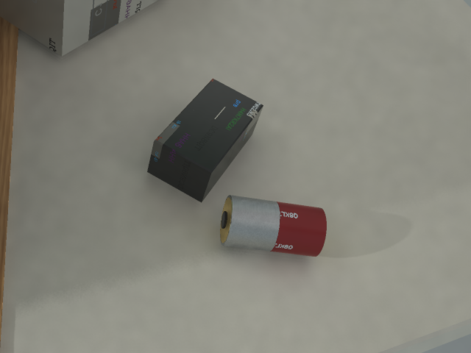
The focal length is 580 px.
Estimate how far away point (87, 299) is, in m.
0.265
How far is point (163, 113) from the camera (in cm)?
35.6
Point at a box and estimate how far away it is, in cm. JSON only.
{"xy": [204, 140], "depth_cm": 31.2}
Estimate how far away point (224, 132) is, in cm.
32.0
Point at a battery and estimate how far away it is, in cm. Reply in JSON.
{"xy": [272, 226], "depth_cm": 28.9}
